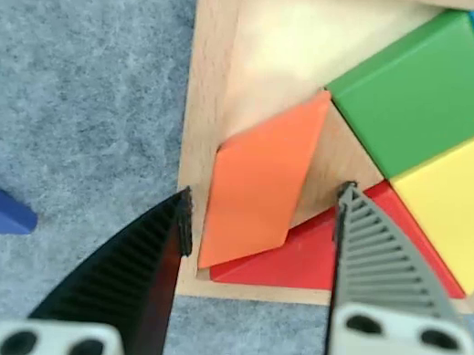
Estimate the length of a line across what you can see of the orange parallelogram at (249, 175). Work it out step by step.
True size ≈ 2.8 cm
Opposite edges: (214, 164), (300, 192)
Size in the image = √((300 − 214)² + (192 − 164)²) = 90 px
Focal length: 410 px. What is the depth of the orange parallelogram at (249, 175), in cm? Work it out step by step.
Depth = focal length × true size ÷ size in the image = 410 × 2.8 ÷ 90 = 12.8 cm
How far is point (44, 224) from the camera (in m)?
0.14
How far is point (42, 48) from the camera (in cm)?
10.7
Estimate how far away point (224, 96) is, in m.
0.11
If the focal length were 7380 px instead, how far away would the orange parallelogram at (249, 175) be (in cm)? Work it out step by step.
Depth = focal length × true size ÷ size in the image = 7380 × 2.8 ÷ 90 = 229.6 cm
